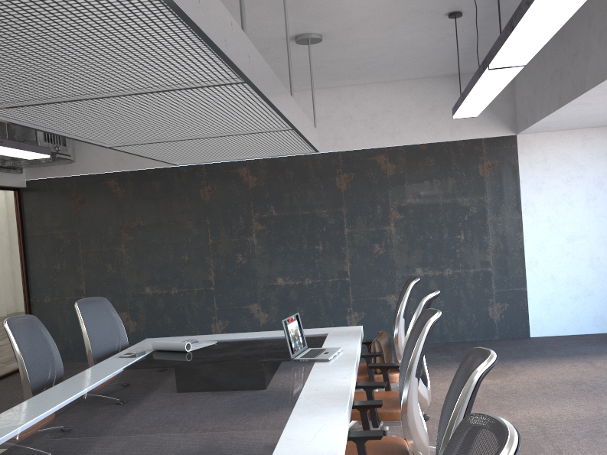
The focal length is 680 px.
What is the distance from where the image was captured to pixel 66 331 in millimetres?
9213

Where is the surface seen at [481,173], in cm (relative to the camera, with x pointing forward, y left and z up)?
(856, -223, 68)

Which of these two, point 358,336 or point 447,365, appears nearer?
point 358,336

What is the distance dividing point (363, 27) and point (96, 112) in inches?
127

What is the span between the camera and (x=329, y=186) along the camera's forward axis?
8775 millimetres

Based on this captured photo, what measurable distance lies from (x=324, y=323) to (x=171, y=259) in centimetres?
220

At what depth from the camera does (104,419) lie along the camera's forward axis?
3375 millimetres

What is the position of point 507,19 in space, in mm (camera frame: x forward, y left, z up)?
(6239, -1854, 1888)

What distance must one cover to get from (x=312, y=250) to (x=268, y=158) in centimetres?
133

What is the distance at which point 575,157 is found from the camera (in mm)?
8417

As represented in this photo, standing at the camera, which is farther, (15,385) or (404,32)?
(15,385)

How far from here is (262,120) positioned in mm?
4272

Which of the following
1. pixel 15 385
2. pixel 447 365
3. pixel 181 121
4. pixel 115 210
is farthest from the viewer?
pixel 115 210

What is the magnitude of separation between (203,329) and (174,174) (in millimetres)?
2101

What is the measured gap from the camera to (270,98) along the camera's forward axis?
3538mm

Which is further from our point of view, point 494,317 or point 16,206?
point 16,206

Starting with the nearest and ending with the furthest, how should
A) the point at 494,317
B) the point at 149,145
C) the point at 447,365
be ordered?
1. the point at 149,145
2. the point at 447,365
3. the point at 494,317

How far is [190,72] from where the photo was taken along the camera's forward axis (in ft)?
9.32

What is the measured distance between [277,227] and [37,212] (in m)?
3.32

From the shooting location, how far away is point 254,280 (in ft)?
29.2

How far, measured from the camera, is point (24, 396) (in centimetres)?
446

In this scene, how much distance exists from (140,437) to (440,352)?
5.51 meters

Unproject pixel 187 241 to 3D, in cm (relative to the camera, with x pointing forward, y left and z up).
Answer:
(900, 155, -18)
